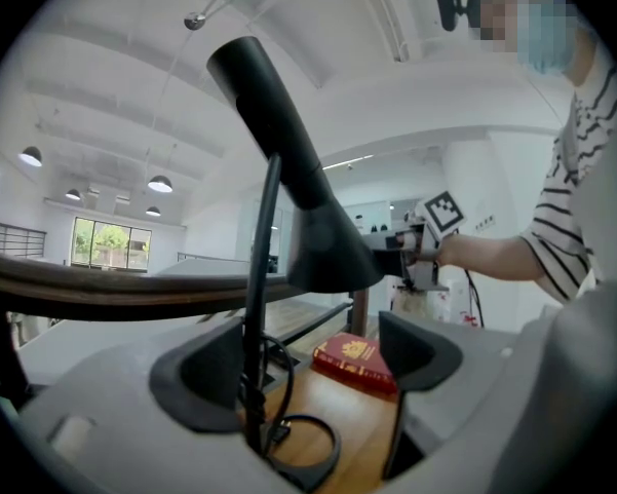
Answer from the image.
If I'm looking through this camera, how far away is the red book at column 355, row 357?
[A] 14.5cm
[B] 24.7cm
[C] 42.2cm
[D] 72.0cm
[C]

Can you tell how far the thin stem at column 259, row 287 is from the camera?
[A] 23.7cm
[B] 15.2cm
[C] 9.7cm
[C]

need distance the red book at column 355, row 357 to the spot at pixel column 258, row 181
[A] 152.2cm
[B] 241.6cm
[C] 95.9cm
[B]

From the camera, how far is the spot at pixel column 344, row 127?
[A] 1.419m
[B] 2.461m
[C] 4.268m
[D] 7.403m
[A]

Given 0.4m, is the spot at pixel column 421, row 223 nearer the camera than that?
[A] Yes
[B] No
[A]

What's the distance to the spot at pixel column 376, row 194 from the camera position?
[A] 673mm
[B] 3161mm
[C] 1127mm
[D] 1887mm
[B]

